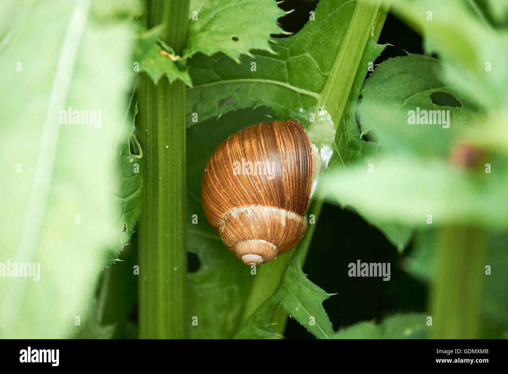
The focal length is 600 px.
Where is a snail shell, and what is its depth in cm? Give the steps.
Location: (260, 189)
Endpoints: (245, 263), (274, 121)
Span in the image = √((274 - 245)² + (263 - 121)²) = 145 px
True span ≈ 3.8 cm
Distance from the camera = focal length · true span / span in the image = 600 · 3.8 / 145 = 15.7 cm
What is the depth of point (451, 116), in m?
0.151
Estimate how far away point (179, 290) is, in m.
0.154
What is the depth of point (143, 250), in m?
0.150
